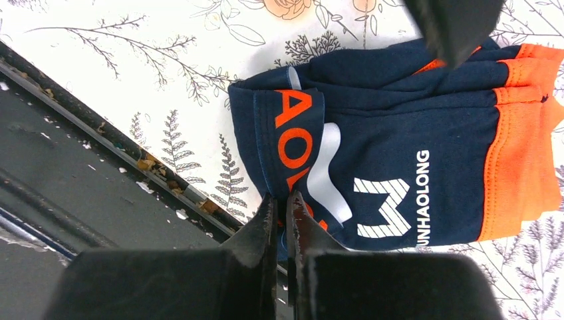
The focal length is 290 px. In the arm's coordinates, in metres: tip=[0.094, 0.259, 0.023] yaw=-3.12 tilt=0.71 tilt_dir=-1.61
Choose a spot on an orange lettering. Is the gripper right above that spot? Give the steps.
Orange lettering: pixel (306, 149)
Where the gripper would land: (281, 188)
Gap right in the image ≈ 0.011 m
Gap up in the image ≈ 0.027 m
Image right, in the arm's axes = (cos(yaw), sin(yaw)) = (cos(-3.12), sin(-3.12)) = (-1.000, -0.022)
Image up, in the arm's axes = (-sin(yaw), cos(yaw)) = (0.022, -1.000)
Move = gap right · image right + gap up · image up = 0.011 · (-1.000, -0.022) + 0.027 · (0.022, -1.000) = (-0.010, -0.027) m
Target = tip + move = (0.094, 0.259) + (-0.010, -0.027) = (0.084, 0.232) m
Length of the move = √((-0.010)² + (-0.027)²) = 0.029 m
Lined up (within 0.02 m)? 0.029 ≥ 0.02, so no
